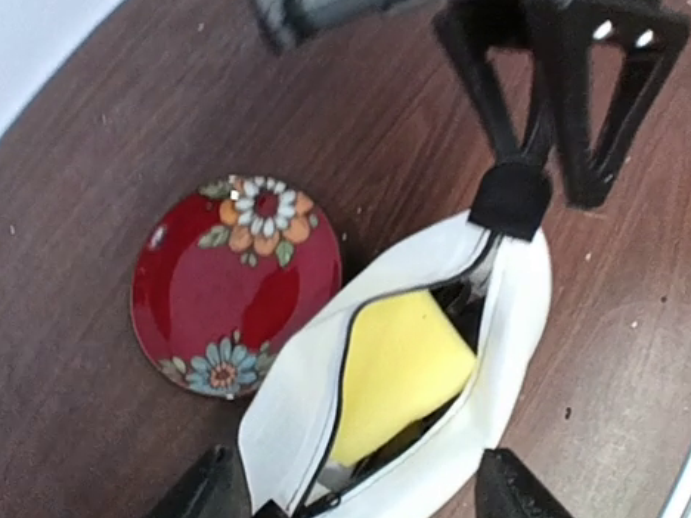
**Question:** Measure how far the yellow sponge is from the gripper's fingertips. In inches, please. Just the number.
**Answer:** 5.2

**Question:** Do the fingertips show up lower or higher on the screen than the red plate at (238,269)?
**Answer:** lower

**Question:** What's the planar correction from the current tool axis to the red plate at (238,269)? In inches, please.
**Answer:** 3.3 to the left, then 3.3 down

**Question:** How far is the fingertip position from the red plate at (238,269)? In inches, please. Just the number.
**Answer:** 10.1

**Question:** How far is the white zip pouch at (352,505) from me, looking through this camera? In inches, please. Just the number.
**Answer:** 7.8

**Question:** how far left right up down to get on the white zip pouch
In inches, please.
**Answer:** 0.1 to the left, then 4.5 down

